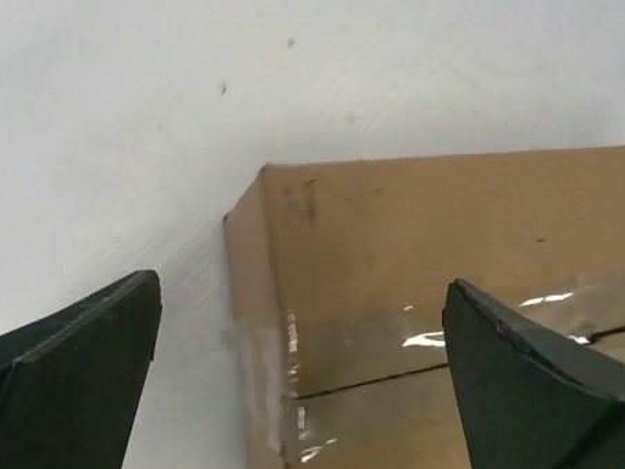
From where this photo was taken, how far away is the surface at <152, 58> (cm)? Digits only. 28.8
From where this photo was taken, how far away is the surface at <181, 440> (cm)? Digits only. 26.6
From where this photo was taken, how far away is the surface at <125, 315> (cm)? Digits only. 12.5
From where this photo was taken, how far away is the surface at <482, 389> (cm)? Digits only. 11.4
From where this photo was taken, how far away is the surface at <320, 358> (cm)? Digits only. 18.6
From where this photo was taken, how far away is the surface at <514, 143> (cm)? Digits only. 34.4
